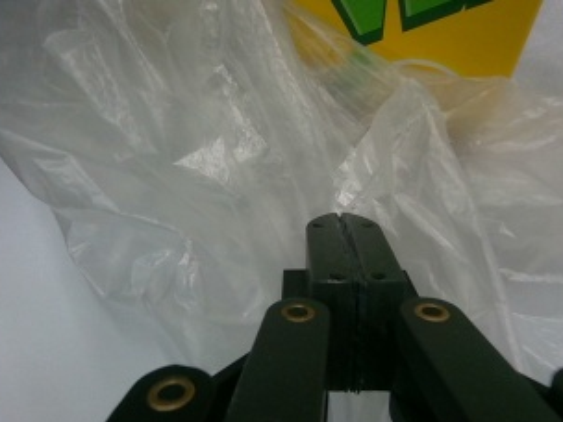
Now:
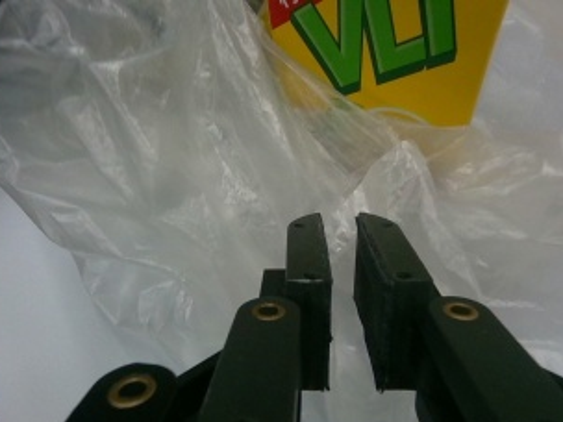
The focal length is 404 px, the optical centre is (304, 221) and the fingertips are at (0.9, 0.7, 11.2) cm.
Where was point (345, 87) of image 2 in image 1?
[364, 36]
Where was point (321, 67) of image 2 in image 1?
[337, 11]
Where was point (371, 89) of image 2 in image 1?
[395, 37]
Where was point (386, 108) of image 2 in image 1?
[411, 60]
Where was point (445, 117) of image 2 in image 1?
[477, 67]
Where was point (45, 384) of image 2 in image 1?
[26, 369]
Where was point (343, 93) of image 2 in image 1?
[362, 43]
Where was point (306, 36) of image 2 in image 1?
out of view
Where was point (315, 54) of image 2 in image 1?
out of view
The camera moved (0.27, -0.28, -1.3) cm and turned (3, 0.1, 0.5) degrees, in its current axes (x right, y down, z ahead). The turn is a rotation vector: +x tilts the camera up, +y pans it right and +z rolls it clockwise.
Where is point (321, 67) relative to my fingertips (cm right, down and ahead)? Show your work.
Same point in image 1: (337, 11)
Lens distortion: small
With the camera's turn undone = (337, 11) rotated by (-3, -0.1, -0.5) degrees = (334, 37)
Parallax in y = 37 - 67 = -30 px
Pixels from centre = 37 - 221 = -184 px
Depth = (focal length × move down - pixels from centre × move ahead) / parallax = (404 × (-0.28) - (-184) × (-1.3)) / (-30) = (-113.12 - 239.2) / (-30) = -352.32 / (-30) = 11.7 cm
Right of the camera = (x - centre x) × depth / focal length = (321 - 304) × 11.7 / 404 = 0.5 cm
Down from the camera = (y - centre y) × depth / focal length = (67 - 221) × 11.7 / 404 = -4.5 cm
From the fingertips = (right, down, depth) - fingertips = (0.5, -4.5, 11.7) - (0.9, 0.7, 11.2) = (-0.4, -5.2, 0.5) cm
If I closed now, would that point be between the fingertips? no
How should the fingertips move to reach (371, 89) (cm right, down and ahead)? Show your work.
Same point in image 1: (395, 37)
Lens distortion: small
With the camera's turn undone = (395, 37) rotated by (-3, -0.1, -0.5) degrees = (391, 61)
Parallax in y = 61 - 89 = -28 px
Pixels from centre = 61 - 221 = -160 px
Depth = (focal length × move down - pixels from centre × move ahead) / parallax = (404 × (-0.28) - (-160) × (-1.3)) / (-28) = (-113.12 - 208) / (-28) = -321.12 / (-28) = 11.5 cm
Right of the camera = (x - centre x) × depth / focal length = (371 - 304) × 11.5 / 404 = 1.9 cm
Down from the camera = (y - centre y) × depth / focal length = (89 - 221) × 11.5 / 404 = -3.8 cm
From the fingertips = (right, down, depth) - fingertips = (1.9, -3.8, 11.5) - (0.9, 0.7, 11.2) = (1.0, -4.5, 0.3) cm
If I closed now, would that point be between the fingertips? no
